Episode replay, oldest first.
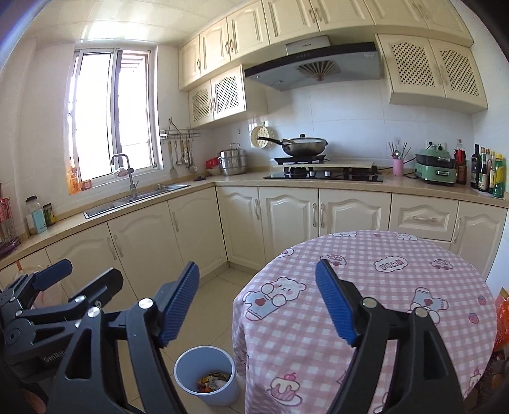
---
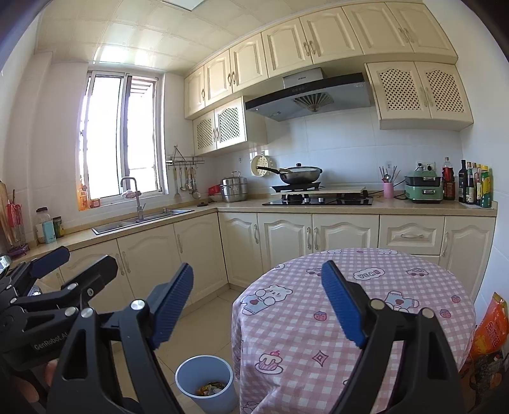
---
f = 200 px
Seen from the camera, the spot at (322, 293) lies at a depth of 404 mm.
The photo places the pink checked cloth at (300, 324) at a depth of 312 mm.
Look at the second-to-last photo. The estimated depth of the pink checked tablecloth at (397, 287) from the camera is 291 mm.
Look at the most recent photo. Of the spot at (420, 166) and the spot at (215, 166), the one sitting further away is the spot at (215, 166).
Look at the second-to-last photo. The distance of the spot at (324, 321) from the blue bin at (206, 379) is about 743 mm.
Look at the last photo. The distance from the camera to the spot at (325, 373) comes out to 193 mm.
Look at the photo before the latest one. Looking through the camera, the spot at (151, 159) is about 1666 mm away.
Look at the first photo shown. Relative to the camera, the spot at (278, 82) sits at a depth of 1290 mm.
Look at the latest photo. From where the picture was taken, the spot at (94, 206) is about 1209 mm away.
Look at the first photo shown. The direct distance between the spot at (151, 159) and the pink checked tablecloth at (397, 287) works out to 2005 mm.
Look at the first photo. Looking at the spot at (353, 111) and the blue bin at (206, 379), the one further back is the spot at (353, 111).
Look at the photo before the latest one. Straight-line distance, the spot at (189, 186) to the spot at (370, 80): 1560 mm.
